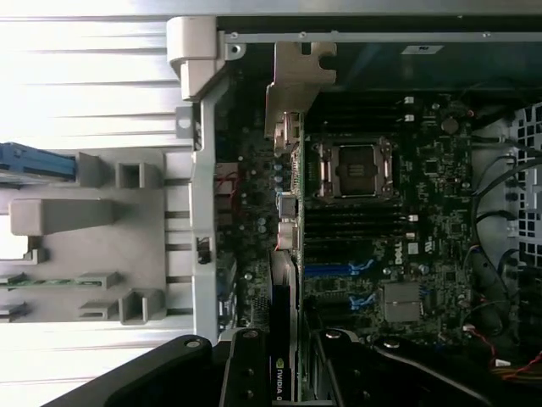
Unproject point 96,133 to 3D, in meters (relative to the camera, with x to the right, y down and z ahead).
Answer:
(-0.213, -0.090, 0.405)

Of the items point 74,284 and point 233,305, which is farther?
point 74,284

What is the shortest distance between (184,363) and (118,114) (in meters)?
0.39

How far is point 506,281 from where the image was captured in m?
0.38

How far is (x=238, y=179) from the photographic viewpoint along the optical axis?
15.32 inches

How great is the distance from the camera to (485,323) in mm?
400

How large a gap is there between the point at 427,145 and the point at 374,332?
233 mm

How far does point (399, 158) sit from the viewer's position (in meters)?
0.40

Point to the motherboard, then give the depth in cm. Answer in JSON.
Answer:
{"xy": [423, 242], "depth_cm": 39.9}

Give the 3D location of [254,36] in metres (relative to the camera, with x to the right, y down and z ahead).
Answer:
(-0.011, -0.124, 0.241)

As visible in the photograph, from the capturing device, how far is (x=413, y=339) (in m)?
0.40

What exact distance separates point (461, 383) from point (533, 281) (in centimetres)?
34.6

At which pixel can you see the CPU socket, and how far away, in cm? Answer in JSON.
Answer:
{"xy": [359, 168], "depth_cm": 39.2}

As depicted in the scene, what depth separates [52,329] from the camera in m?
0.41

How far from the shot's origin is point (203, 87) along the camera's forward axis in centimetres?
24.4

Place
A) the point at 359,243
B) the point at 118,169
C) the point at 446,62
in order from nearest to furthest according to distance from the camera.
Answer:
the point at 446,62, the point at 118,169, the point at 359,243

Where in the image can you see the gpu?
(288,221)

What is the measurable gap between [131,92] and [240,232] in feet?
0.71

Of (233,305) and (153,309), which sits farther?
(153,309)

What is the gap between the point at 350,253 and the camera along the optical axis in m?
0.40
